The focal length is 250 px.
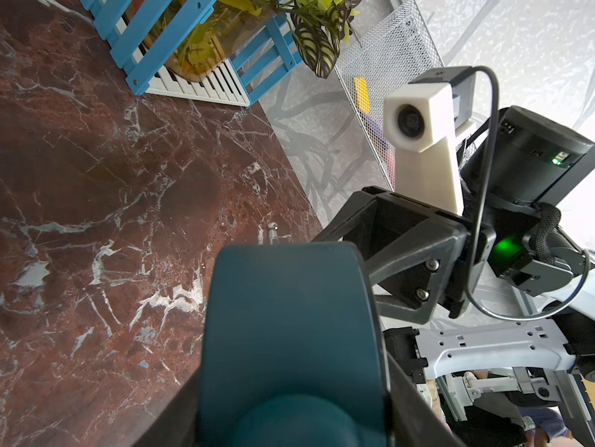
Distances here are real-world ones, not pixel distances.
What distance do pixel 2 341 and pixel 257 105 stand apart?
23.95 inches

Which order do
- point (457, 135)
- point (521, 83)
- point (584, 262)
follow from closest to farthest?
point (457, 135) < point (584, 262) < point (521, 83)

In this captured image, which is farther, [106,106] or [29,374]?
[106,106]

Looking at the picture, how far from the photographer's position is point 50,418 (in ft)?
0.54

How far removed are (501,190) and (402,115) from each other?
4.31 inches

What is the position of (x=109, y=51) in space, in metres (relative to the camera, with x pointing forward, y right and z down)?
(0.317, -0.240, -0.205)

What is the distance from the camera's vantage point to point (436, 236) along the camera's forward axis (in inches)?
5.86

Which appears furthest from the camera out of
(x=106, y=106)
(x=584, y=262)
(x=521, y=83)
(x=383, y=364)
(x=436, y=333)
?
(x=521, y=83)

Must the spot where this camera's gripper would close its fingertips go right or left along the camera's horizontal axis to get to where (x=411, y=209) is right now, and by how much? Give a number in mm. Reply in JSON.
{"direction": "right", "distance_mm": 79}

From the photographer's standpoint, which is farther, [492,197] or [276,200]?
[276,200]

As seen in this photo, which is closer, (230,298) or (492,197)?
(230,298)

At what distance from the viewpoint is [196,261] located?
1.014 ft

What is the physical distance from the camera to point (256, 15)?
0.35 m

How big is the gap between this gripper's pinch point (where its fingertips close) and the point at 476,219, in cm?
14.1

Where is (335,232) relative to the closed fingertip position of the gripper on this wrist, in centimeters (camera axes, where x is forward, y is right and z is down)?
(7.7, 2.7, -4.4)

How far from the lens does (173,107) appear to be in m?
0.38

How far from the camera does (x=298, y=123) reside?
28.29 inches

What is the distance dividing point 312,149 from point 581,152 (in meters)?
0.60

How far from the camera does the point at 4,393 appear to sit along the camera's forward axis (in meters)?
0.15

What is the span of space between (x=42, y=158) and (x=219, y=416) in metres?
0.27

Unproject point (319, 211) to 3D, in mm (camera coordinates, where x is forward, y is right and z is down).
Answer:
(769, 68, -34)

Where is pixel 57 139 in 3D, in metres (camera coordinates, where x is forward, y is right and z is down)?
(0.231, -0.223, -0.073)

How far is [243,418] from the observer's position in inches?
2.51

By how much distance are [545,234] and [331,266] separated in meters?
0.23

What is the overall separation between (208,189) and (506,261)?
1.196ft

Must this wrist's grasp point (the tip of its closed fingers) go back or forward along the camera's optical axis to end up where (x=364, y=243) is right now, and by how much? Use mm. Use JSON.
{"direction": "forward", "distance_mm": 102}

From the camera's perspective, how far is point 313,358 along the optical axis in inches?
2.78
